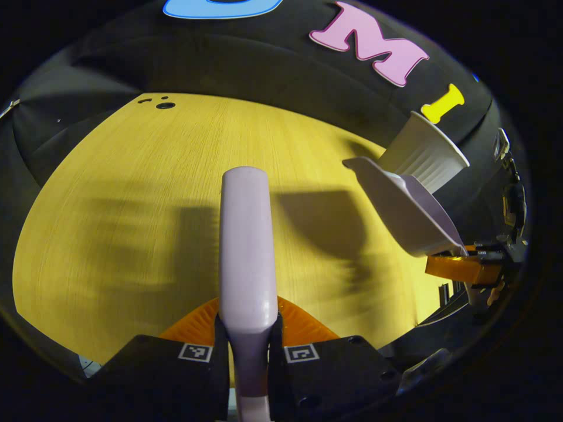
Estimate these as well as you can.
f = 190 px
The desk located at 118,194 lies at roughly 19 centimetres from the camera.
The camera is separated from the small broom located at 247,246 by 12 centimetres.
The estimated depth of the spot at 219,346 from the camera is 7 centimetres.
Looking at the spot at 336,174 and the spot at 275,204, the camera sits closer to the spot at 275,204.
